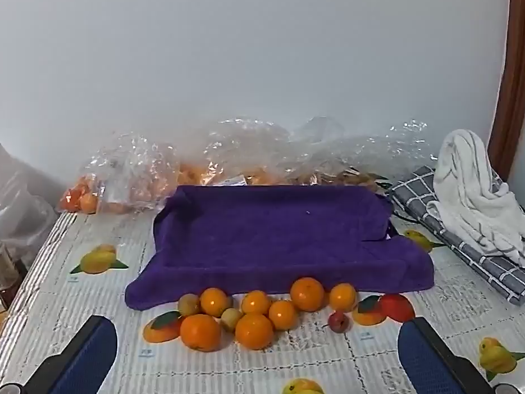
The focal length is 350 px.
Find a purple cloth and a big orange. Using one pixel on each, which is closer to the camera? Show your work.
Purple cloth: pixel (230, 238), depth ~ 50.8 cm
Big orange: pixel (308, 294), depth ~ 38.8 cm
Depths: 38.8 < 50.8
Closer to the camera: big orange
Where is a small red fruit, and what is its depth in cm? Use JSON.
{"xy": [396, 307], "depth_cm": 40.1}
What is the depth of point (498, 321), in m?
0.363
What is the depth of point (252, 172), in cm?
61.0
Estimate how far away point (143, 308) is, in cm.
39.2
